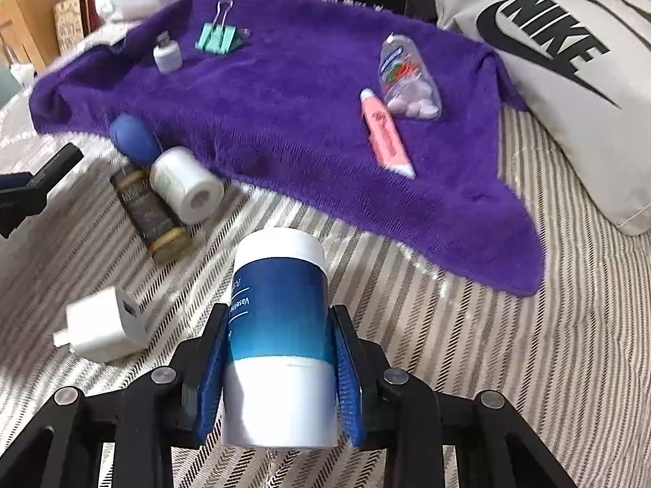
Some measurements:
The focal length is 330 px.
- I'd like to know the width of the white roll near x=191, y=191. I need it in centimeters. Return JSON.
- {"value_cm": 2.6}
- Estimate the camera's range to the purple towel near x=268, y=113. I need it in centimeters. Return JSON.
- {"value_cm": 21.1}
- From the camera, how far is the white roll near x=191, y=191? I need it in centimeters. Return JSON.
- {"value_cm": 15.3}
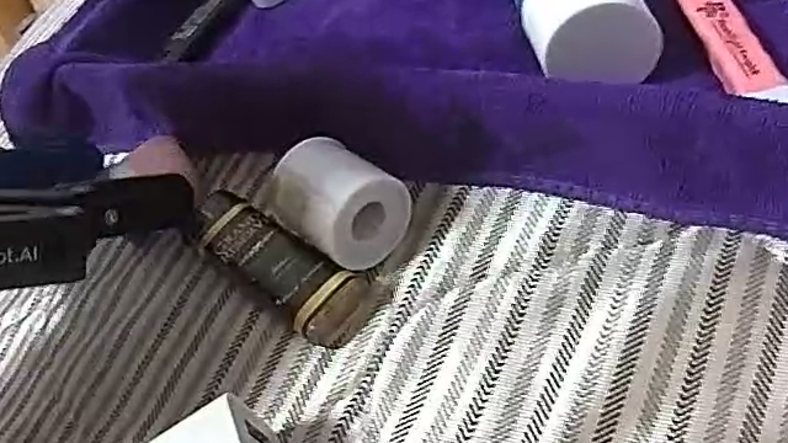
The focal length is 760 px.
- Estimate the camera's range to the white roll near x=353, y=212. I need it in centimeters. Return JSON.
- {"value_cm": 19.7}
